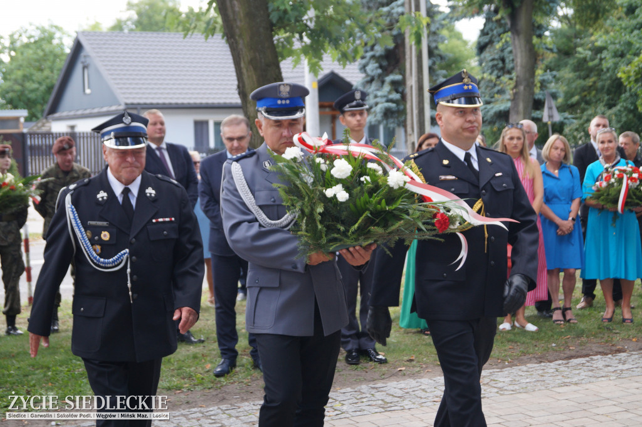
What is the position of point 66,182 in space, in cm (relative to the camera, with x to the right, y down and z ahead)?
(-307, -37, 880)

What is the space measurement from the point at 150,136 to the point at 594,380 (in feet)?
16.7

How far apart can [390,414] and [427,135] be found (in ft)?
13.7

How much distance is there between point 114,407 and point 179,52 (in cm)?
3622

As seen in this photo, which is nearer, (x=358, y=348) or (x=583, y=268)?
(x=358, y=348)

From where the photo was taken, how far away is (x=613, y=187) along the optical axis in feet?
29.1

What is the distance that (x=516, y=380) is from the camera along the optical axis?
672cm

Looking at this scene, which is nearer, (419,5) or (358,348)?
(358,348)

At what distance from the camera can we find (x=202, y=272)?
4.52 m

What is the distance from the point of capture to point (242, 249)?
13.3 ft

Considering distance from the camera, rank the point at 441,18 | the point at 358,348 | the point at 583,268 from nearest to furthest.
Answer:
the point at 358,348
the point at 583,268
the point at 441,18

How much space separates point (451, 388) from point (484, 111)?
23.6m

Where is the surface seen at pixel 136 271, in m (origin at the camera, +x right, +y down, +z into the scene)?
(-1.08, 0.34, 4.25)

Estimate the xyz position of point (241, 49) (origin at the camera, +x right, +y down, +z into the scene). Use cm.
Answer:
(-89, -184, 817)

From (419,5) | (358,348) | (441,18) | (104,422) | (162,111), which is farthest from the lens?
(162,111)

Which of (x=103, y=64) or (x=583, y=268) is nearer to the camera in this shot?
(x=583, y=268)

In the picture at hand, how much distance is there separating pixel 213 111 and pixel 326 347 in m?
32.2

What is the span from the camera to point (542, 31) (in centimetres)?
2544

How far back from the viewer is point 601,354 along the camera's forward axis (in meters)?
7.70

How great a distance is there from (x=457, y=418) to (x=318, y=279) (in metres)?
1.09

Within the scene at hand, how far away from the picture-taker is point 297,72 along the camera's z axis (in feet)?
123

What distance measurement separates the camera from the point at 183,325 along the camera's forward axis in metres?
4.29

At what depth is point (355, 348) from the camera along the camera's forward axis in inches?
293
